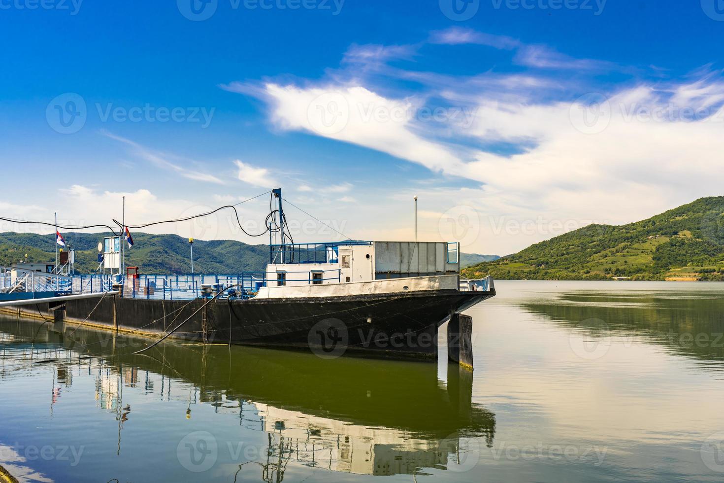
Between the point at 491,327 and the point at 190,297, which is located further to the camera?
the point at 491,327

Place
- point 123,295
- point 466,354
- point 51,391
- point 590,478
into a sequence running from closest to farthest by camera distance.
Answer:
point 590,478 → point 51,391 → point 466,354 → point 123,295

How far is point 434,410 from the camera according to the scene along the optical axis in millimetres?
14883

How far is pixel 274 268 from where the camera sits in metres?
24.8

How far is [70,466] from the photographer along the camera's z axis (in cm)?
1018

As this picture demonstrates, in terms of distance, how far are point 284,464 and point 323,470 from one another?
2.83 feet

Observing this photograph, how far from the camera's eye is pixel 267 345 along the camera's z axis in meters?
24.5

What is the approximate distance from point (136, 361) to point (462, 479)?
18.3 meters

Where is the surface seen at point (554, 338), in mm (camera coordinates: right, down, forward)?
(12274, 6161, 31297)

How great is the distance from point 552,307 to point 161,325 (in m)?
46.7

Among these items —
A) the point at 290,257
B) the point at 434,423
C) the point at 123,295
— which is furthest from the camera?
the point at 123,295

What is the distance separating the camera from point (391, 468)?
1069 cm

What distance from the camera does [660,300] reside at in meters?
69.9

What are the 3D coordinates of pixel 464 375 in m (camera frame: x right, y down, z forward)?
(4.13, 5.43, 19.88)

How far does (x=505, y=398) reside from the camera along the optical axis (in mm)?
16250

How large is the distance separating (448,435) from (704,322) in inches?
1500

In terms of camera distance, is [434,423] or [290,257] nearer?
[434,423]

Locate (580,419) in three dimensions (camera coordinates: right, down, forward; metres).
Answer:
(6.21, 5.03, 13.94)

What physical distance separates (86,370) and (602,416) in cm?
1972

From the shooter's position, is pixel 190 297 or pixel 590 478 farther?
pixel 190 297

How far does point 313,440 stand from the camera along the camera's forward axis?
12.2m

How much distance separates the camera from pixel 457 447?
11.8 metres

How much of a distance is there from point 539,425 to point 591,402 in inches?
140
